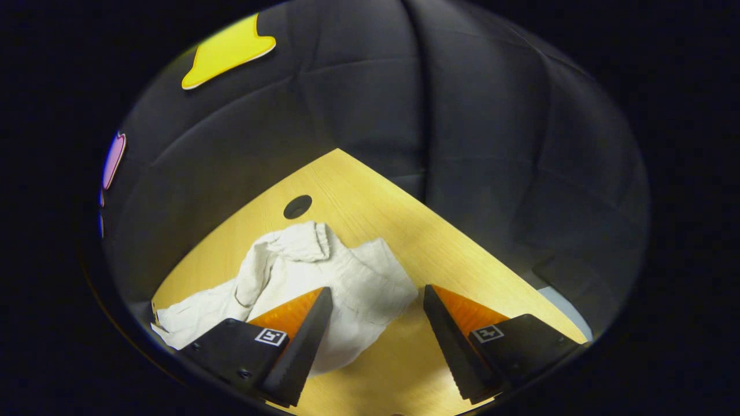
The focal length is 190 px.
> Of pixel x=249, y=304 and pixel x=224, y=214, which is a longer way from the camera? Use a full sentence.
Depth comparison of pixel x=249, y=304 and pixel x=224, y=214: the farther is pixel x=224, y=214.
> Along the viewing direction, how far away is pixel x=485, y=223, in inches? Use a full sentence.
In this image, the depth of pixel x=485, y=223 is roughly 18.1 in.
> Let me know the depth of pixel x=422, y=178. Use inches. Use a full sentence.
In camera coordinates, pixel x=422, y=178 has a depth of 19.2 in.
> How far back from the lens is pixel x=435, y=106, in inches? Use a full sentence.
The distance from the camera to pixel x=435, y=106 comes out to 12.3 in.
